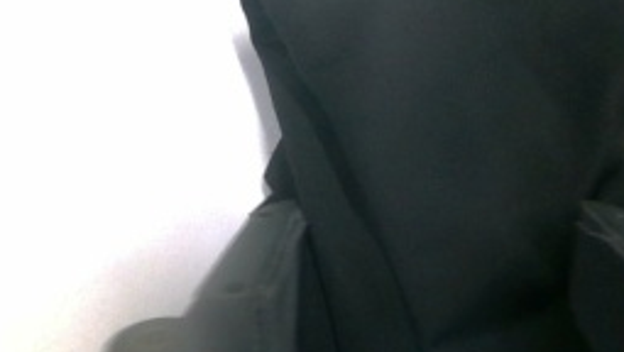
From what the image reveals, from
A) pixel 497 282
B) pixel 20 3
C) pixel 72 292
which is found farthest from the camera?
pixel 20 3

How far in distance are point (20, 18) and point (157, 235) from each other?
2.46 inches

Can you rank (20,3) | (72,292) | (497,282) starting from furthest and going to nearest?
(20,3) > (72,292) > (497,282)

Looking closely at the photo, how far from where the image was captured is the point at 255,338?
0.065 m

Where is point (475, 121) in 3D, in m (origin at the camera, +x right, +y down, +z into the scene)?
(0.030, -0.010, 0.096)

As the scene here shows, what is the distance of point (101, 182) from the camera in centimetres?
11.6

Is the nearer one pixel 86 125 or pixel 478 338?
pixel 478 338

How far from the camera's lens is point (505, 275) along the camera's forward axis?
86 millimetres

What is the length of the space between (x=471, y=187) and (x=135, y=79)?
79 mm

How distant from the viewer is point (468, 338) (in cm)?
8.4

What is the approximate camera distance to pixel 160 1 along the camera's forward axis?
0.450ft

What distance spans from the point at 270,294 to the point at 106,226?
5.6 centimetres

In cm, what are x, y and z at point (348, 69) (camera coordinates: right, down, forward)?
(0.7, -2.0, 10.0)

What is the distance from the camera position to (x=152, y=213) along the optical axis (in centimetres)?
11.3

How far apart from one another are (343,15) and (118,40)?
57 millimetres

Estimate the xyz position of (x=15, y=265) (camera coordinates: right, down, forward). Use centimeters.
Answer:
(-5.5, 1.7, 10.8)

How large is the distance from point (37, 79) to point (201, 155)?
0.129ft

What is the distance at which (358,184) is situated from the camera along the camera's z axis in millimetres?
94

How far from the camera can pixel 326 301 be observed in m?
0.086

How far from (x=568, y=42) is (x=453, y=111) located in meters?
0.032

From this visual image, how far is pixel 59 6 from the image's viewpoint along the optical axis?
0.135 m

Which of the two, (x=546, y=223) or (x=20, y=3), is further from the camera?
(x=20, y=3)

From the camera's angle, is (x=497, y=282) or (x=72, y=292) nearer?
(x=497, y=282)
